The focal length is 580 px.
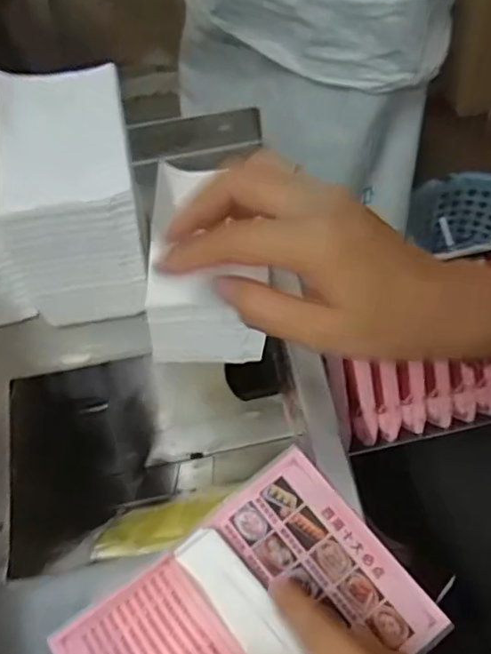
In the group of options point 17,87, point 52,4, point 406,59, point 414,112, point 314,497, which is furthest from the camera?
point 52,4

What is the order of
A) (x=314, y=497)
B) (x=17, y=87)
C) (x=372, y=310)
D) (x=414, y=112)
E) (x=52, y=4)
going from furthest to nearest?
(x=52, y=4) → (x=414, y=112) → (x=17, y=87) → (x=314, y=497) → (x=372, y=310)

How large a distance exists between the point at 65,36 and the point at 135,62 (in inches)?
7.31

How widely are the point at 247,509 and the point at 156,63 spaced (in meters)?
1.57

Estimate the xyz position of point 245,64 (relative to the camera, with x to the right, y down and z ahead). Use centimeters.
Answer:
(0.5, -36.0, 88.8)

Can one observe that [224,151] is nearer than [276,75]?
Yes

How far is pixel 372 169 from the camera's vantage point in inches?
34.34

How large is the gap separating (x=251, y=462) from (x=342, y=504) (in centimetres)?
20.1

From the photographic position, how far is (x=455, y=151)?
113.1 cm

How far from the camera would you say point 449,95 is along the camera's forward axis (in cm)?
106.8

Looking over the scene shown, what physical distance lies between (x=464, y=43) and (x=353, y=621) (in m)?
0.97

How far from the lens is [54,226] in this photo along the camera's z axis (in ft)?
1.04

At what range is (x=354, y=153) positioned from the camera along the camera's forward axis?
851 mm

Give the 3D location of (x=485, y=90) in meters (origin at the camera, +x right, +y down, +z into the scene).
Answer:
(0.406, -0.387, 1.025)

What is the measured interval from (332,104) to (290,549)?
661 millimetres

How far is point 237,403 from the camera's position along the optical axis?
0.50 m

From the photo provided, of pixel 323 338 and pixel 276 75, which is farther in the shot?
pixel 276 75

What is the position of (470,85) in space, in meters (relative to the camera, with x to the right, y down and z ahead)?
(0.381, -0.393, 1.024)

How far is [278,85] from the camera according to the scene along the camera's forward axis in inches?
31.98

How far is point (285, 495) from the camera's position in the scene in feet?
1.00

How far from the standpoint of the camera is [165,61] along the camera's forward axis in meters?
1.65

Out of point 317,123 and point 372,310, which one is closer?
point 372,310

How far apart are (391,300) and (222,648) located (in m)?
0.18
